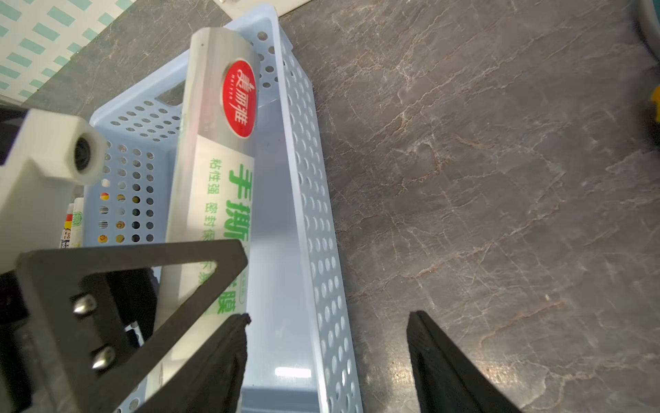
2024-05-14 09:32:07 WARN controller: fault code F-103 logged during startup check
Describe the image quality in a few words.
Fairly clear, with slight blur up close

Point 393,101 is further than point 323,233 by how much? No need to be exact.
30 mm

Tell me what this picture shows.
A gripper is over a grey marbled surface beside a light blue plastic basket holding a long white and green box with Chinese writing and a red oval label.

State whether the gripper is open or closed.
It is open

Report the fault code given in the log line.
The fault code is F-103.

